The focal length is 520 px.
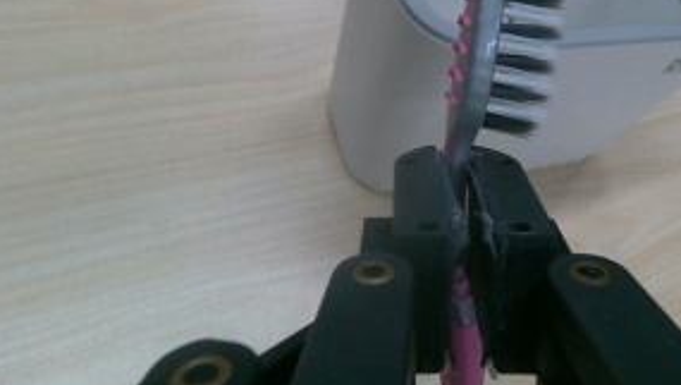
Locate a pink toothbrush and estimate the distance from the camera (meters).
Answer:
(486, 63), 0.090 meters

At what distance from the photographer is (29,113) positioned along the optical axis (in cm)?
22.8

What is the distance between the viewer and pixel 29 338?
197 millimetres

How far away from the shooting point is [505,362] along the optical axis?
8.1 centimetres

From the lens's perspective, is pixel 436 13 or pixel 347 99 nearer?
pixel 436 13

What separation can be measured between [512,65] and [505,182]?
0.076ft

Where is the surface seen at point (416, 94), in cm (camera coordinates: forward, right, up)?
(16.7, 2.5, 3.2)

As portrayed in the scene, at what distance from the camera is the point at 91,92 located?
9.31 inches

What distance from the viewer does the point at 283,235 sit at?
0.22 metres

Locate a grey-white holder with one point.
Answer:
(567, 27)

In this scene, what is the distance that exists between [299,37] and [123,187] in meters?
0.11

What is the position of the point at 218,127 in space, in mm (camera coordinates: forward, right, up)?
(239, -54, 29)

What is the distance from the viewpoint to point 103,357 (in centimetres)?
19.8

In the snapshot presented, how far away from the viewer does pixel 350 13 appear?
187mm

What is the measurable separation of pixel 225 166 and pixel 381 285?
0.17m

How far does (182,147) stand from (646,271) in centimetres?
22.8

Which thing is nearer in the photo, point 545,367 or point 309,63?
point 545,367

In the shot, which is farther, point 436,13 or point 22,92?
point 22,92

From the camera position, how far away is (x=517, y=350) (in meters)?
0.08
